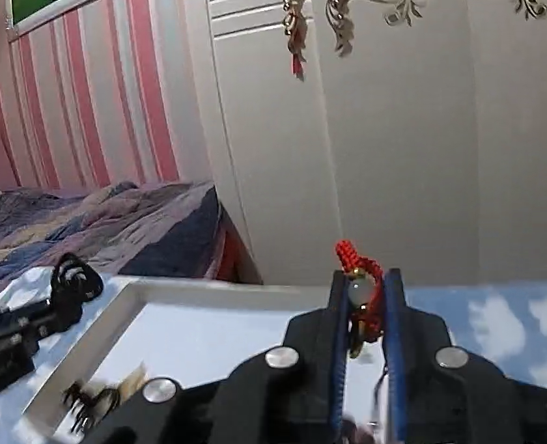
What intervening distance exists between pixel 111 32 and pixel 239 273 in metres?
1.458

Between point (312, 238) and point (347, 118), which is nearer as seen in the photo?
point (347, 118)

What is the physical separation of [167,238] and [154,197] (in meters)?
0.490

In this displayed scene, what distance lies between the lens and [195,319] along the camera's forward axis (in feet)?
1.513

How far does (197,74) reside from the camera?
3.741ft

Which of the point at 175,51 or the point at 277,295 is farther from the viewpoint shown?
the point at 175,51

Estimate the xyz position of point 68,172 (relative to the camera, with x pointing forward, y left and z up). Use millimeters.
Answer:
(2373, 1362, 278)

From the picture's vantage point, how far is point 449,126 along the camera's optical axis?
0.954 m

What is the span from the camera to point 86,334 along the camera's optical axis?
1.353 feet

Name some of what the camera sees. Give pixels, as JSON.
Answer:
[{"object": "red knotted charm", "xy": [359, 289]}]

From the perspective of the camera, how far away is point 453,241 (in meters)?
1.092

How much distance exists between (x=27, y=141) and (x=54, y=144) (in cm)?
33.3

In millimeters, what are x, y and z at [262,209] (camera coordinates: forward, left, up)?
(1264, 36, 37)

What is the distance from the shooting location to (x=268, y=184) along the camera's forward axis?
1215 millimetres

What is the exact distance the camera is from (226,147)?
3.973ft

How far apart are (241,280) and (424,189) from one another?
2.322ft

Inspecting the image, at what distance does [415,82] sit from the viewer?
0.934 meters
